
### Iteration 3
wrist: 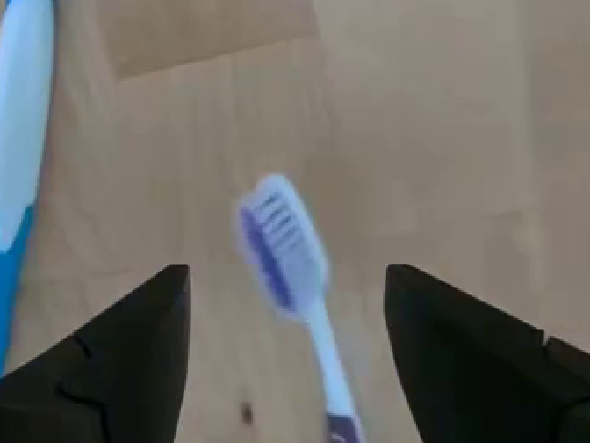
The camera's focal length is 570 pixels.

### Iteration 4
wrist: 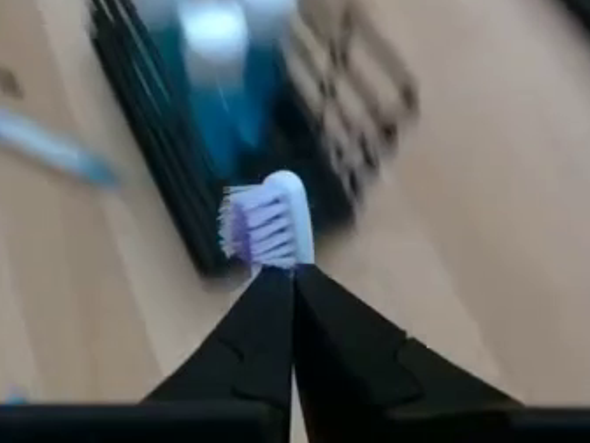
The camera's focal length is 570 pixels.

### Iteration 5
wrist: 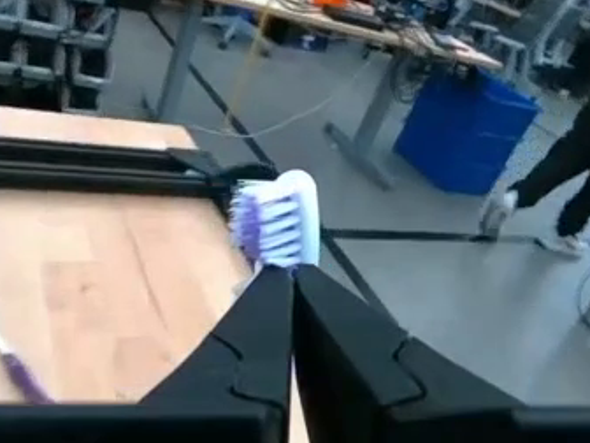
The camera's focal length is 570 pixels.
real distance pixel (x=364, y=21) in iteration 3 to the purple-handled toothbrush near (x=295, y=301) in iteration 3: 7 cm
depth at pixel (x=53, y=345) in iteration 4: 23 cm
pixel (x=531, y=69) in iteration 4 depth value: 34 cm
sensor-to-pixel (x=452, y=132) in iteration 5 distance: 319 cm
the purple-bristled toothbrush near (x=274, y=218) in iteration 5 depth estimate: 12 cm
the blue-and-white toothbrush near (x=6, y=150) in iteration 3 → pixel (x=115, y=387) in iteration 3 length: 8 cm
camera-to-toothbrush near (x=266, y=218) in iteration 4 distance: 11 cm
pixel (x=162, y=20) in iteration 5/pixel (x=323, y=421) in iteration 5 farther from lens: pixel (x=162, y=20) in iteration 5
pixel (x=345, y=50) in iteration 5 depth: 498 cm
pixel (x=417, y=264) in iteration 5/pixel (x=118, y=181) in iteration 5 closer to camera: pixel (x=118, y=181) in iteration 5
